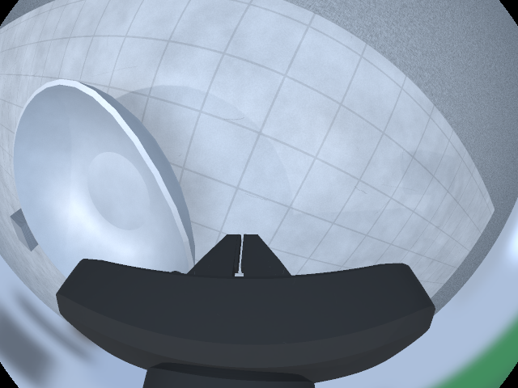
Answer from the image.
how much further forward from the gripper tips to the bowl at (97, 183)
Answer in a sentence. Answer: Along the gripper's pointing direction, the bowl lies ahead of the fingertips by 0.042 meters.
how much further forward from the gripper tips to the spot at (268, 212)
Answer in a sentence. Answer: Along the gripper's pointing direction, the spot at (268, 212) lies ahead of the fingertips by 0.046 meters.
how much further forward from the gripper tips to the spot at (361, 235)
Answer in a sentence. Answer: Along the gripper's pointing direction, the spot at (361, 235) lies ahead of the fingertips by 0.046 meters.
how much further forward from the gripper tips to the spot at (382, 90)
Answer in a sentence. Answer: Along the gripper's pointing direction, the spot at (382, 90) lies ahead of the fingertips by 0.051 meters.
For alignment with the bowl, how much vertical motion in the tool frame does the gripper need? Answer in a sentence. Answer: Viewed through the wrist-mounted camera, the bowl is displaced vertically from the gripper's boresight by 0.018 meters up.
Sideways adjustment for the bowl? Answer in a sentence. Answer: In the left-right direction, the bowl is displaced from the claw by 0.143 meters left.
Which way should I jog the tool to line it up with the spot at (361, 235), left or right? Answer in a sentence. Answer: From the hand's current position, the spot at (361, 235) is to the right.
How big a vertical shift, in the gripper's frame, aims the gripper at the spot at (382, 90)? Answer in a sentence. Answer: Seen from the wrist camera, the spot at (382, 90) sits off the gripper axis vertically, at 0.092 meters up.
